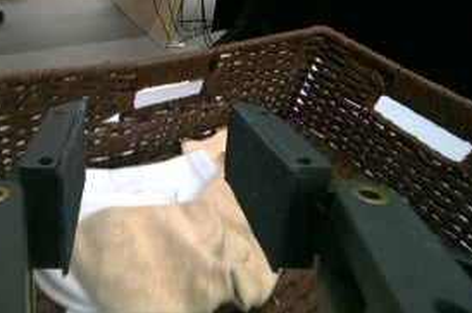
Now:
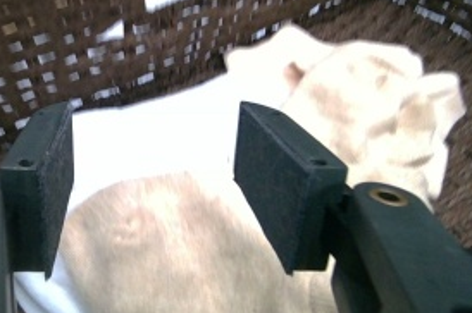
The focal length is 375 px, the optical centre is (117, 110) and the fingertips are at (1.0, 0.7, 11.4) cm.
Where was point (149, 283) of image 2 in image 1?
[124, 263]
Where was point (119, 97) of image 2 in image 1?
[109, 162]
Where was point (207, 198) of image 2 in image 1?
[161, 221]
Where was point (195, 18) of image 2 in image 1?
[164, 117]
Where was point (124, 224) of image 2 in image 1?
[112, 229]
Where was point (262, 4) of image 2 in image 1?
[207, 113]
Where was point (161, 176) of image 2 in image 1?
[134, 207]
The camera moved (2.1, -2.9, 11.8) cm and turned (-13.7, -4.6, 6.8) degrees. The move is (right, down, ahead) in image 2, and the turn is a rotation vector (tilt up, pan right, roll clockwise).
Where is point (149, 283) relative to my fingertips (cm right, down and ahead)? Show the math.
In image 1: (124, 263)
Lens distortion: small
With the camera's turn undone = (124, 263) rotated by (13.7, 4.6, -6.8) degrees = (165, 163)
Parallax in y = 163 - 283 = -120 px
Pixels from centre = 163 - 110 = 53 px
Depth = (focal length * move down - pixels from centre * move ahead) / parallax = (375 * (-2.9) - 53 * 11.8) / (-120) = (-1087.5 - 625.4) / (-120) = -1712.9 / (-120) = 14.3 cm
Right of the camera = (x - centre x) * depth / focal length = (149 - 117) * 14.3 / 375 = 1.2 cm
Down from the camera = (y - centre y) * depth / focal length = (283 - 110) * 14.3 / 375 = 6.6 cm
Offset = (right, down, depth) - fingertips = (1.2, 6.6, 14.3) - (1.0, 0.7, 11.4) = (0.2, 5.9, 2.9) cm
Would the fingertips close on that exact spot? no
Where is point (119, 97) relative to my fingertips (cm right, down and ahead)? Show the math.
In image 1: (109, 162)
Lens distortion: small
With the camera's turn undone = (109, 162) rotated by (13.7, 4.6, -6.8) degrees = (140, 71)
Parallax in y = 71 - 97 = -26 px
Pixels from centre = 71 - 110 = -39 px
Depth = (focal length * move down - pixels from centre * move ahead) / parallax = (375 * (-2.9) - (-39) * 11.8) / (-26) = (-1087.5 - (-460.2)) / (-26) = -627.3 / (-26) = 24.1 cm
Right of the camera = (x - centre x) * depth / focal length = (119 - 117) * 24.1 / 375 = 0.1 cm
Down from the camera = (y - centre y) * depth / focal length = (97 - 110) * 24.1 / 375 = -0.8 cm
Offset = (right, down, depth) - fingertips = (0.1, -0.8, 24.1) - (1.0, 0.7, 11.4) = (-0.9, -1.5, 12.7) cm
Would the fingertips close on that exact spot? no
